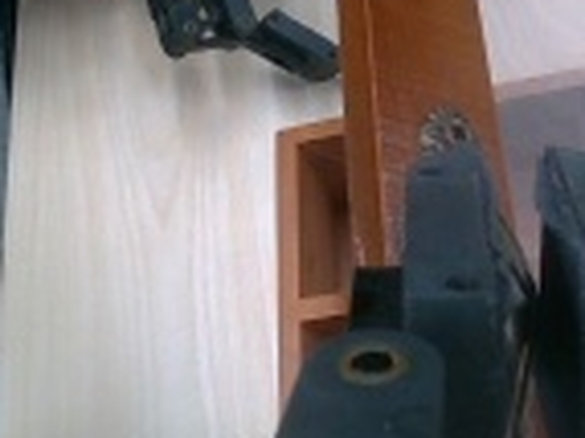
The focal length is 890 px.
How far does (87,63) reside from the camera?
1.391ft

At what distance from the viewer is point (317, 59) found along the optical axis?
1.155 feet

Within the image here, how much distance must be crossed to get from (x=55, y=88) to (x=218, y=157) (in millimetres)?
97

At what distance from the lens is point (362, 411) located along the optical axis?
66mm

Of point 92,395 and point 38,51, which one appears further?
point 38,51

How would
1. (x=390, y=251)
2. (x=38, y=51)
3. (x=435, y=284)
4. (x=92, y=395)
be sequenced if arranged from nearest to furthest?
(x=435, y=284)
(x=390, y=251)
(x=92, y=395)
(x=38, y=51)

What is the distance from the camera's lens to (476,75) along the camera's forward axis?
14.5cm

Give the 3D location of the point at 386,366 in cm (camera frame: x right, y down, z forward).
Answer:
(0.8, 1.2, 7.3)

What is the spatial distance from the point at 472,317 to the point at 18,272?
33.1 centimetres

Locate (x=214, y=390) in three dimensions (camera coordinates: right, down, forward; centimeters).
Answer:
(-2.6, 6.1, 33.0)

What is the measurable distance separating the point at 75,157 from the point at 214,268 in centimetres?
9.2

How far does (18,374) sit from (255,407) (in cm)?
9.9

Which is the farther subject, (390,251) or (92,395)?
(92,395)

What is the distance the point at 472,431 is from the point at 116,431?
0.271m

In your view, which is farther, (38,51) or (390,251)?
(38,51)

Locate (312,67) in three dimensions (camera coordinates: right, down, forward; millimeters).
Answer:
(9, -61, 357)

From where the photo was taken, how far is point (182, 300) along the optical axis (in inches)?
13.83

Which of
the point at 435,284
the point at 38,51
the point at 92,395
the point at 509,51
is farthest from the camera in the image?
the point at 38,51

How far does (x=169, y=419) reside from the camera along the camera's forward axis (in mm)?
331

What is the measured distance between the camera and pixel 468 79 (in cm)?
14.2

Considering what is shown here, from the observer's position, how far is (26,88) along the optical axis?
0.429 metres

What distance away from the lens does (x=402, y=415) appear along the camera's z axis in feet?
0.213

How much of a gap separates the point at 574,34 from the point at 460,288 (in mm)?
115
